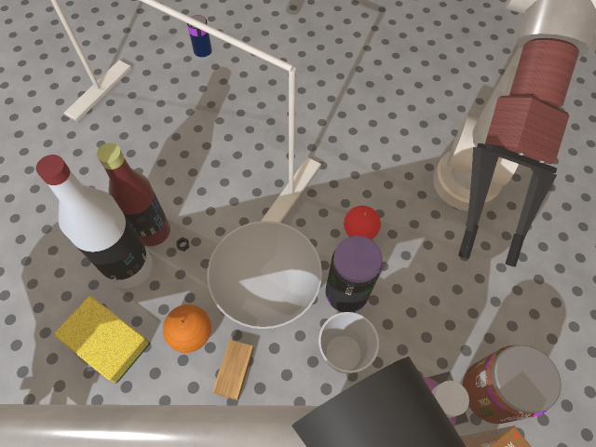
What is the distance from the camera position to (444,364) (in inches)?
29.54

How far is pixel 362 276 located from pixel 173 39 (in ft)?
2.283

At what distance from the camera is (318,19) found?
3.533 feet

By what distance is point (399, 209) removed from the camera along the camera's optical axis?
868 millimetres

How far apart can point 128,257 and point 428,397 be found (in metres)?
0.513

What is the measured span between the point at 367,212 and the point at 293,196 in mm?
138

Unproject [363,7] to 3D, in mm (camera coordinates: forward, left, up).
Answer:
(1095, -146, 478)

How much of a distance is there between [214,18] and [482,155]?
79.7 centimetres

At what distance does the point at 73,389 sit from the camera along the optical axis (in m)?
0.725

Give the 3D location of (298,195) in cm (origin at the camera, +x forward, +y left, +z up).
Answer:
(86.6, -0.1, 5.0)

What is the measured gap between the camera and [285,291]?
0.794m

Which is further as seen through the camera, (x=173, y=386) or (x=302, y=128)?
(x=302, y=128)

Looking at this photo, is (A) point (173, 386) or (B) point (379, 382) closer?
(B) point (379, 382)

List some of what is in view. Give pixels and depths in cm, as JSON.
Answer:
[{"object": "cup", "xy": [348, 343], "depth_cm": 75.8}, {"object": "block", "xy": [233, 370], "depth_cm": 72.2}, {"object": "bottle", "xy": [96, 225], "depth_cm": 62.3}, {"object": "jar", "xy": [353, 273], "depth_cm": 65.2}]

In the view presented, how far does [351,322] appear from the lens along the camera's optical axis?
72.3 cm

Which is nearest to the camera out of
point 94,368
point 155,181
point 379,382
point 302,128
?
point 379,382

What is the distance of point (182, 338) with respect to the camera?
2.303ft

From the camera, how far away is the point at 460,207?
86.0cm
